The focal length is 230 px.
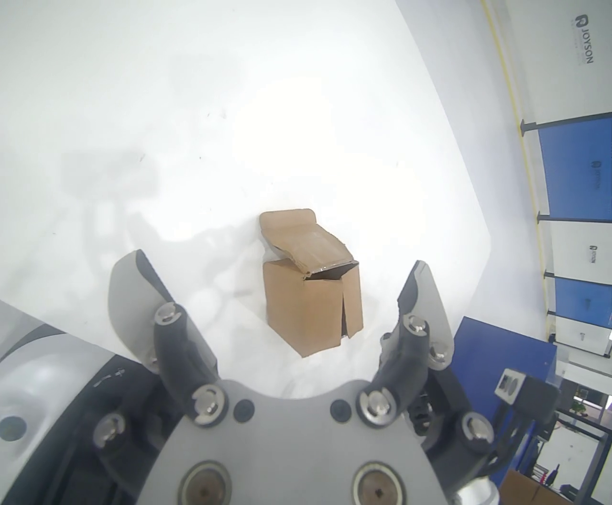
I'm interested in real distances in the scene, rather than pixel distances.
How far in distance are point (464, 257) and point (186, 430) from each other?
668 millimetres

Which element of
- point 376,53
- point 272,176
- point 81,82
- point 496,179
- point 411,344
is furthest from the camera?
point 496,179

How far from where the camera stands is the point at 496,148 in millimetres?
2017

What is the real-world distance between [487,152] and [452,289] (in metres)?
2.157

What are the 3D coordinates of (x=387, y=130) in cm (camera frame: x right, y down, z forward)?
(14.4, -19.2, 35.5)

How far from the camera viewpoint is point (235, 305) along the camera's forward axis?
26.1 cm

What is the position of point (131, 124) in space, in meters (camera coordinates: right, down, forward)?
(-0.144, -0.112, 0.191)

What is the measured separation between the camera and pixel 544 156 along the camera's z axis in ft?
7.459

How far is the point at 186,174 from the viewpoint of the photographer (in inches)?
8.60

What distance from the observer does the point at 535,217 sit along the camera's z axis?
2807 millimetres

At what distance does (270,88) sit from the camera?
25.0cm

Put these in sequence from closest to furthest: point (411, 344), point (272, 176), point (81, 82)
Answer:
point (411, 344) → point (81, 82) → point (272, 176)

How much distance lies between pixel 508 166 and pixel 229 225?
3.080 meters

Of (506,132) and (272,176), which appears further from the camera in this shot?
(506,132)

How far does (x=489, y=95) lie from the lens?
6.089ft

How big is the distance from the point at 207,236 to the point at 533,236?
4.176m

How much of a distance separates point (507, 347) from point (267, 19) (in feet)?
2.627

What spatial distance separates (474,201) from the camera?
542 millimetres

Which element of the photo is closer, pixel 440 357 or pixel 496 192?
pixel 440 357

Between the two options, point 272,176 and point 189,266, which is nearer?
point 189,266

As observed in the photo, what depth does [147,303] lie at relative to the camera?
0.285 ft

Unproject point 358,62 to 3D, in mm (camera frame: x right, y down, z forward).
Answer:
(86, -265, 307)

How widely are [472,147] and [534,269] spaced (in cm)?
258.1
